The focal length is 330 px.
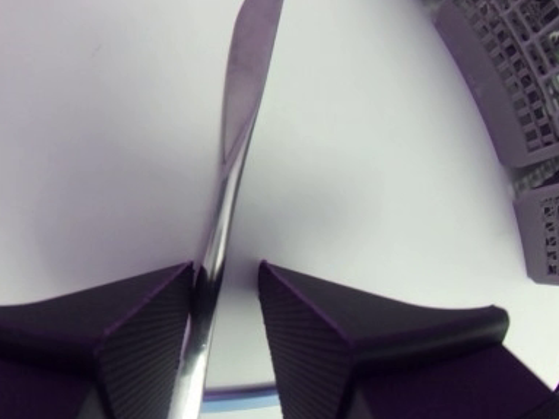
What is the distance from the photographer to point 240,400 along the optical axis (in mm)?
111

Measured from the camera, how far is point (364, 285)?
4.80 inches

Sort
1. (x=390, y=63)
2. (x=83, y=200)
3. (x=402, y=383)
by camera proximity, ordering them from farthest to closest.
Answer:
(x=390, y=63) > (x=83, y=200) > (x=402, y=383)

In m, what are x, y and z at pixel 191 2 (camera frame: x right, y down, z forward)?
(-0.037, -0.093, 0.124)

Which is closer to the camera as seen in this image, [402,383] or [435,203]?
[402,383]

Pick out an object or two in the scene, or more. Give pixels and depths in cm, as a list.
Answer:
- knife [243,111]: 12.2 cm

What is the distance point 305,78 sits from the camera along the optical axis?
0.13 metres

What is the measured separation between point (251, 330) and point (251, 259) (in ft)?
0.09

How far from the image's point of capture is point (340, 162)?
0.410 ft

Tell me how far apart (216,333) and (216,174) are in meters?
0.06

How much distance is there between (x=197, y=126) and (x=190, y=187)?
0.077 feet

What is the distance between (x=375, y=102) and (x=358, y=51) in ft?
0.08

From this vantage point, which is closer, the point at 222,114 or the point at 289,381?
the point at 289,381

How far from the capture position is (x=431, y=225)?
12.8 centimetres

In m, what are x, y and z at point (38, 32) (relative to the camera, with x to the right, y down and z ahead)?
(-0.115, -0.085, 0.113)

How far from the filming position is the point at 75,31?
0.378ft

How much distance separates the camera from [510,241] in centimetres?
13.4

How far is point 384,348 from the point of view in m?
0.04
